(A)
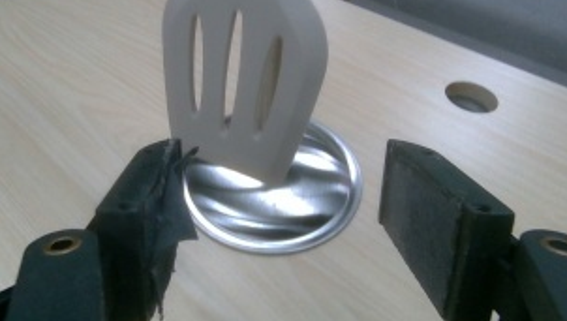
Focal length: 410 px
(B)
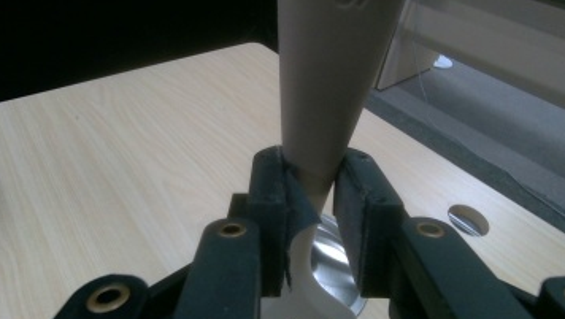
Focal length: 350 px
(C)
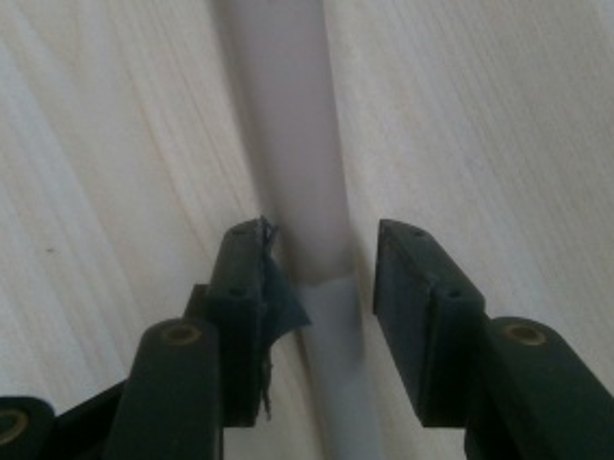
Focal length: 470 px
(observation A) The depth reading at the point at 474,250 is 7 cm.
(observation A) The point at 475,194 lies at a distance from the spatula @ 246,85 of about 12 cm.
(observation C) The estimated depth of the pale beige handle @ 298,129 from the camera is 12 cm.
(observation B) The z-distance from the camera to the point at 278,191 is 8 cm.
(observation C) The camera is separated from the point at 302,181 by 11 cm.
